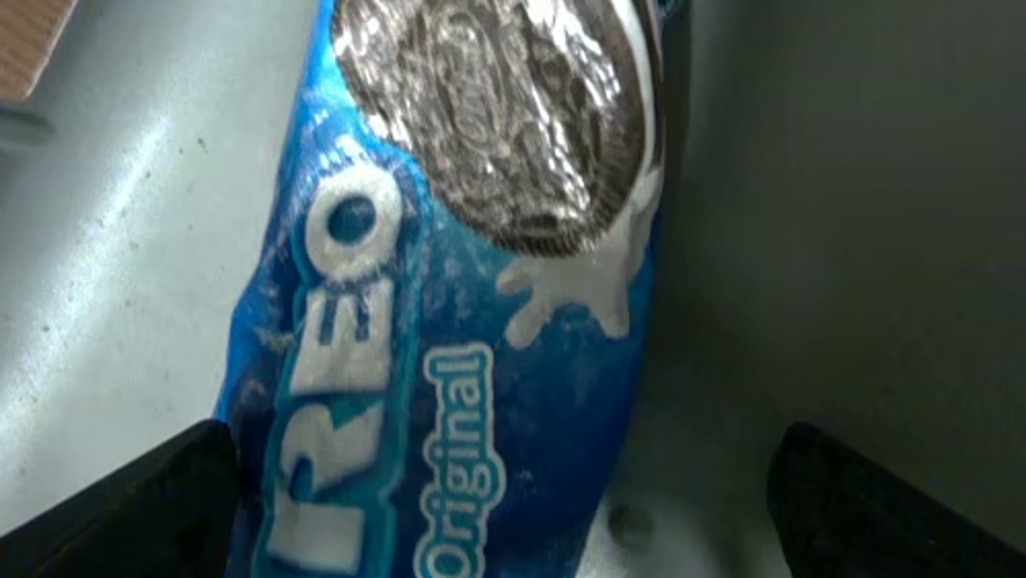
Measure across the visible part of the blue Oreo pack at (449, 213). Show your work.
Real size ≈ 5.0 cm
Edges: (278, 178), (651, 254)
Apparent size = sqrt((651 - 278)^2 + (254 - 178)^2) = 381 px
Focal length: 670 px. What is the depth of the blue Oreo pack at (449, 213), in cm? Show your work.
Distance from the camera = focal length * real size / apparent size = 670 * 5.0 / 381 = 8.8 cm
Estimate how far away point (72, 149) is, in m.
0.12
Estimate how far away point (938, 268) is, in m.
0.09
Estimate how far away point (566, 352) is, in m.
0.08
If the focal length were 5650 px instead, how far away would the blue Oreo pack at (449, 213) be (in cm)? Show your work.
Distance from the camera = focal length * real size / apparent size = 5650 * 5.0 / 381 = 74.1 cm
